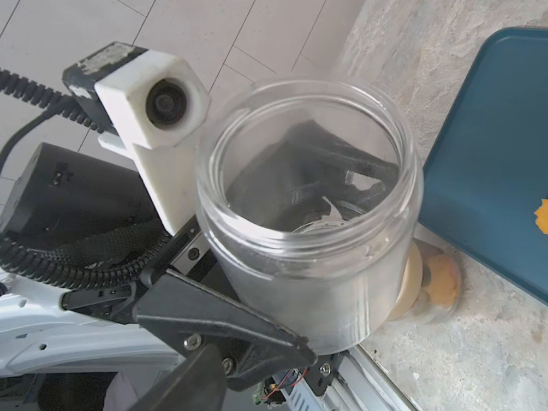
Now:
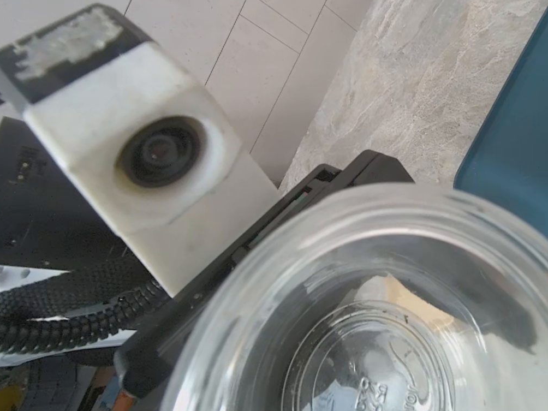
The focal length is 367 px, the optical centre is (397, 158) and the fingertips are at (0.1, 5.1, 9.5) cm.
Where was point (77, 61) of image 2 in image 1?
[115, 63]
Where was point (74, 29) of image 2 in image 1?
[107, 52]
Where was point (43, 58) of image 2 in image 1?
[95, 65]
